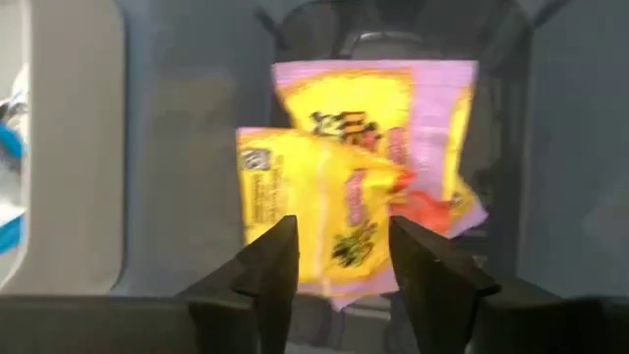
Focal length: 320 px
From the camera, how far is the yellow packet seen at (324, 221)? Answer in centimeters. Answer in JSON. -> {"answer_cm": 13.0}
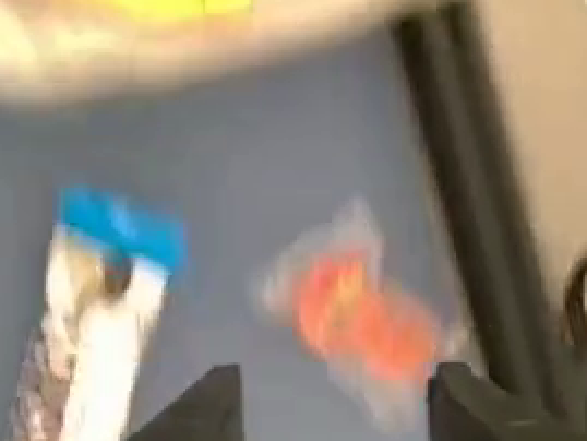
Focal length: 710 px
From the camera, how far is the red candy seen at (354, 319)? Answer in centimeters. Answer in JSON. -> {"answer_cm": 21.2}
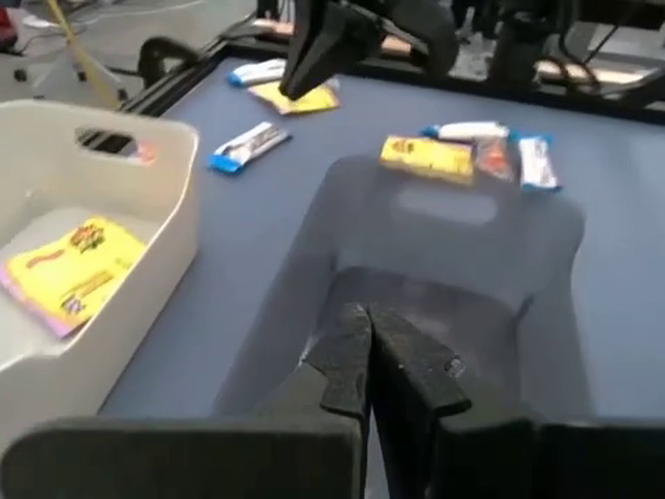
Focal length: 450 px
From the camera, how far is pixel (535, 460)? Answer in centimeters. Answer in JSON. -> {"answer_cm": 3.6}
